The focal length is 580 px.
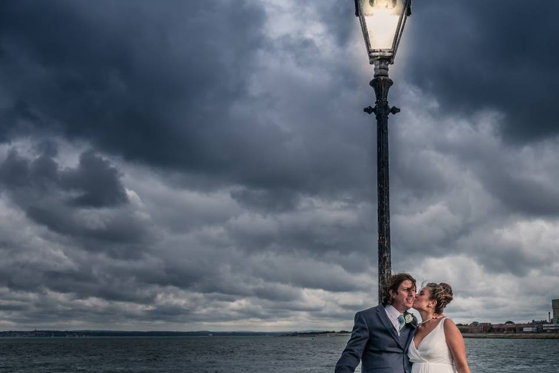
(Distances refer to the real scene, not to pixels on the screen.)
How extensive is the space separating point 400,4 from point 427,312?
3021mm

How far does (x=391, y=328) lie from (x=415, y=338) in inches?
34.5

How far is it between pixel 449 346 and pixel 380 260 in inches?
46.3

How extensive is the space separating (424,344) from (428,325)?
0.22m

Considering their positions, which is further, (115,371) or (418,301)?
(115,371)

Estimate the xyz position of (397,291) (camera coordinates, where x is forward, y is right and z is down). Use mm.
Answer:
(5180, 1066, 945)

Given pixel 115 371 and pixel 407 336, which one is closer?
pixel 407 336

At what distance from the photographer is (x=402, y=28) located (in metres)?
5.23

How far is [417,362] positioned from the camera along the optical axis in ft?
18.5

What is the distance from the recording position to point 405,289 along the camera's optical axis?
16.9 feet

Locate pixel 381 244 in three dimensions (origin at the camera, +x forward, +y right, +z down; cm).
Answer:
(527, 93, 53)

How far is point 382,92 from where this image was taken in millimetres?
5695

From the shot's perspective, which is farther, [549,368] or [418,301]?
[549,368]

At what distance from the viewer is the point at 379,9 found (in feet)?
16.7

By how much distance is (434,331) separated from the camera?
18.6 feet

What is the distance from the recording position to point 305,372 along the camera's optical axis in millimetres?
63312

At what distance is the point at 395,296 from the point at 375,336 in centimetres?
41

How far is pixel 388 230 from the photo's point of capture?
17.3ft

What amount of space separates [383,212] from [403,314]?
3.08ft

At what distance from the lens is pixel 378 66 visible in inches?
219

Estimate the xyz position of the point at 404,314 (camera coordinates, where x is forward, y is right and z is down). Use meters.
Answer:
(5.23, 1.14, 1.16)
